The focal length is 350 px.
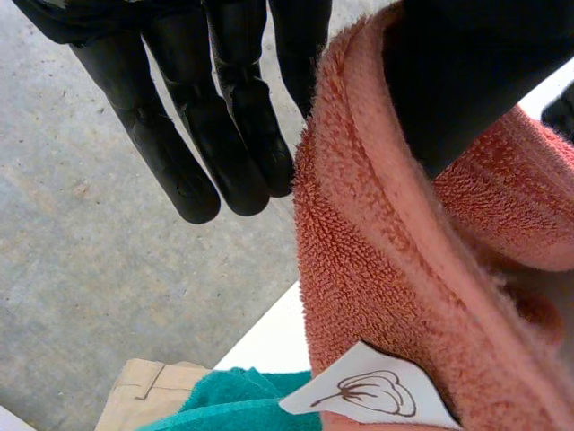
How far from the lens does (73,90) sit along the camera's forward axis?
58.1 centimetres

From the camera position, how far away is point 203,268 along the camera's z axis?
67.8 cm

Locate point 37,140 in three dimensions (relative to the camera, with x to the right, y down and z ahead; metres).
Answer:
(-0.406, -0.126, 0.565)

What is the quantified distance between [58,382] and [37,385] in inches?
1.18

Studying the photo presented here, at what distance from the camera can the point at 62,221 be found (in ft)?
1.916

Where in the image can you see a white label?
(369, 395)

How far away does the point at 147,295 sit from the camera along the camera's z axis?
0.641 m

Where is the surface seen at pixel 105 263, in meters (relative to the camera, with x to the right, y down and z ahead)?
(-0.319, 0.079, 0.612)

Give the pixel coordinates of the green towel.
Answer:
(224,400)

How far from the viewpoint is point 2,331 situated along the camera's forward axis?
1.830 feet

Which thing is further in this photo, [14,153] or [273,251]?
[273,251]

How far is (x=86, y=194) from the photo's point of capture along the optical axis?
0.596 metres

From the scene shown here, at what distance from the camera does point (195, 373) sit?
1.527 ft

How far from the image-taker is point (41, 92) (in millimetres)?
564

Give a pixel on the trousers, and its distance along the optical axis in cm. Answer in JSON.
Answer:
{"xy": [148, 400], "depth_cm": 43.3}

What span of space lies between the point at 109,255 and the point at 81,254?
0.044 m

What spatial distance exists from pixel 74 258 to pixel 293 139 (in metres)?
0.464

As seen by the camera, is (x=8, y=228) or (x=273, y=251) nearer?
(x=8, y=228)

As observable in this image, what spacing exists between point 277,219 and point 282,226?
1.9 cm
